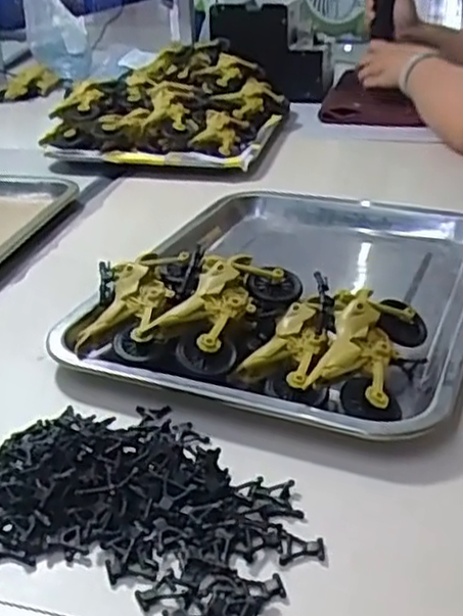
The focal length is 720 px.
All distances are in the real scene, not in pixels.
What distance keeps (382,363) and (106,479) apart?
181mm

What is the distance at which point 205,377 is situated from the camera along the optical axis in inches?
16.90

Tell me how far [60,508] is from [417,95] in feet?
2.72

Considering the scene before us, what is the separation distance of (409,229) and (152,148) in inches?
13.97

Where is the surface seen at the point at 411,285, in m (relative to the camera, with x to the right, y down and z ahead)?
(0.145, -0.018, 0.583)

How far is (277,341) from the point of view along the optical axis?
459 mm

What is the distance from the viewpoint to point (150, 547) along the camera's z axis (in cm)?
33.3

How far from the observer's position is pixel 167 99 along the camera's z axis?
91.0cm

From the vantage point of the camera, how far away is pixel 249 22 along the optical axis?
3.852ft

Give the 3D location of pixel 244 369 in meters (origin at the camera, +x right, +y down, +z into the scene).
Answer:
(0.008, 0.038, 0.448)

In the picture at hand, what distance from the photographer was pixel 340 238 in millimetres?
698

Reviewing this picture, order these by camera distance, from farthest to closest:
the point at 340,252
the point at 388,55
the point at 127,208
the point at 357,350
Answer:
1. the point at 388,55
2. the point at 127,208
3. the point at 340,252
4. the point at 357,350

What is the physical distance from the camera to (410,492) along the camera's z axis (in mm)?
368

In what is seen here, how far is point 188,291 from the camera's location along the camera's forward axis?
19.44 inches

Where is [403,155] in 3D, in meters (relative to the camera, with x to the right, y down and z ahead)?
(0.239, -0.211, 1.017)

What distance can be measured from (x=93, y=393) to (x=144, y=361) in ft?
0.12

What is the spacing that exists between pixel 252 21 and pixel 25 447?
96.1cm

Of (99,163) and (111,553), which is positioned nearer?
(111,553)

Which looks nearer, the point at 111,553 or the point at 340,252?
the point at 111,553

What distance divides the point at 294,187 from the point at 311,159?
55 millimetres

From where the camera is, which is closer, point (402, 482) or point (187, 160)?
point (402, 482)

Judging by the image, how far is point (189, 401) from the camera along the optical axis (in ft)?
1.40

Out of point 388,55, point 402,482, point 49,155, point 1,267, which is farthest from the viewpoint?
point 388,55
